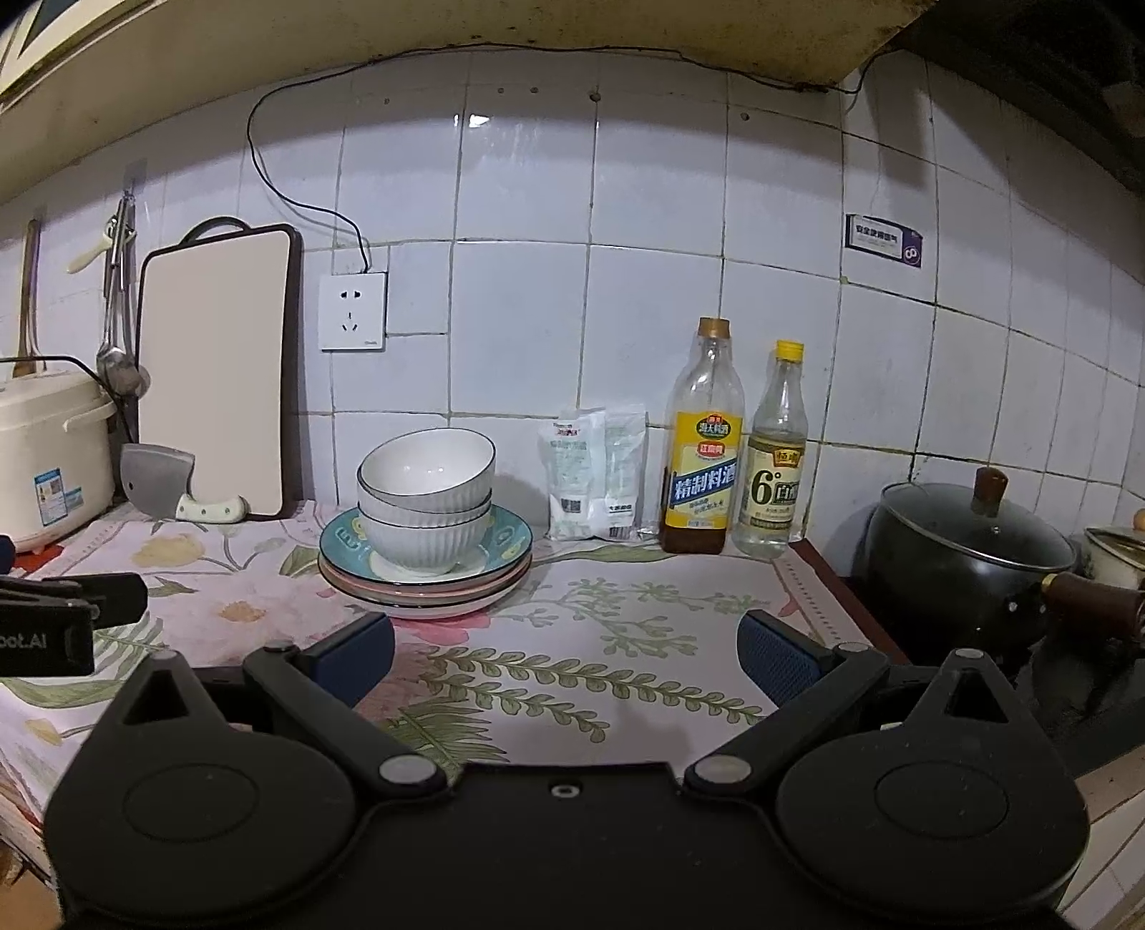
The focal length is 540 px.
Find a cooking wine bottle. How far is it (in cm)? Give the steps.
Location: (705, 411)
Edge pixels: (689, 552), (716, 318)
Apparent size = √((716 - 689)² + (552 - 318)²) = 236 px
True size ≈ 25.9 cm
Distance = focal length × true size / apparent size = 540 × 25.9 / 236 = 59.3 cm
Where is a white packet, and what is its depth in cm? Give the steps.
Location: (570, 441)
Edge pixels: (572, 413), (574, 538)
Apparent size = √((574 - 572)² + (538 - 413)²) = 125 px
True size ≈ 13.9 cm
Distance = focal length × true size / apparent size = 540 × 13.9 / 125 = 60.0 cm
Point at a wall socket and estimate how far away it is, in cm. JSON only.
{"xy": [351, 302], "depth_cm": 56.5}
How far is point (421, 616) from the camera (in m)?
0.41
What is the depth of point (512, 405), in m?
0.61
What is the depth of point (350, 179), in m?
0.52
